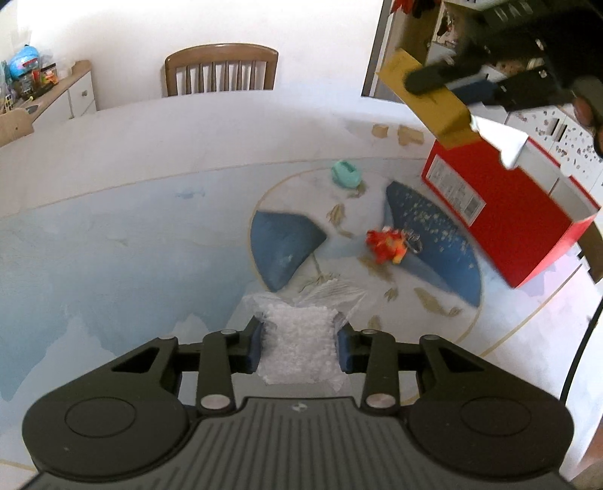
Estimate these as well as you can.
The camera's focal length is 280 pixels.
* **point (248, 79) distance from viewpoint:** 1024 millimeters
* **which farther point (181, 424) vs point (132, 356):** Point (132, 356)
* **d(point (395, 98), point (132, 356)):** 3156 millimeters
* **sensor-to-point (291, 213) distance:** 279 millimeters
